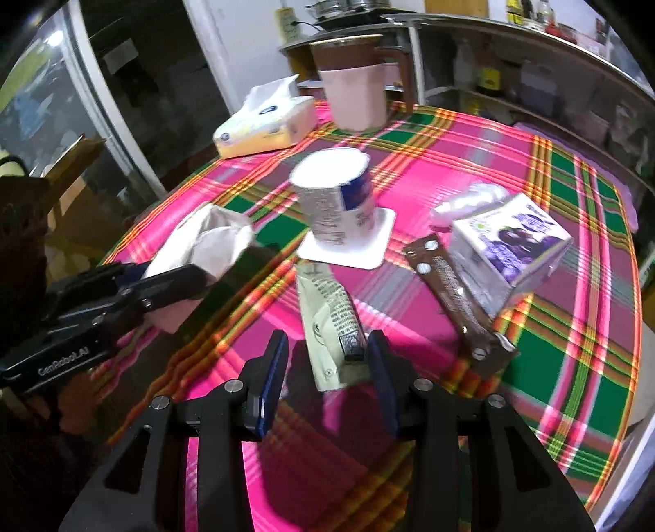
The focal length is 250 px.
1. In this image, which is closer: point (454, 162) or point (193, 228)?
point (193, 228)
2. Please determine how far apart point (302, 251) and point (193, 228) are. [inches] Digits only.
3.2
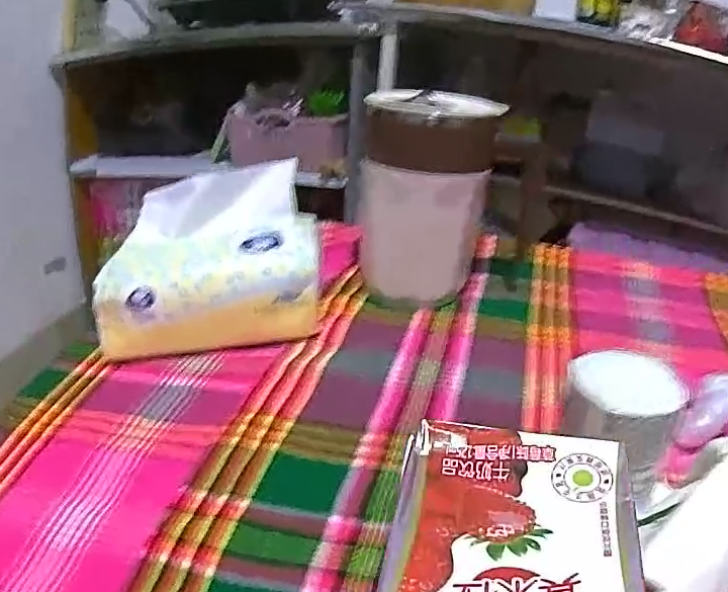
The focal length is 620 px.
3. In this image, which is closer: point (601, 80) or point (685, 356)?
point (685, 356)
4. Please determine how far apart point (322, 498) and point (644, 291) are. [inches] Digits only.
12.8
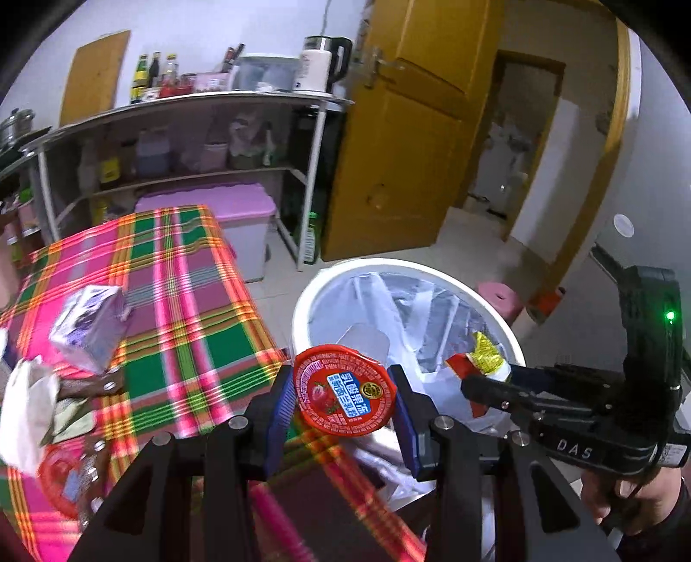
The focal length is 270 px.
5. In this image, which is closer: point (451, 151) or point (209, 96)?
point (209, 96)
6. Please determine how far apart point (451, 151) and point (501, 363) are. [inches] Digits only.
55.5
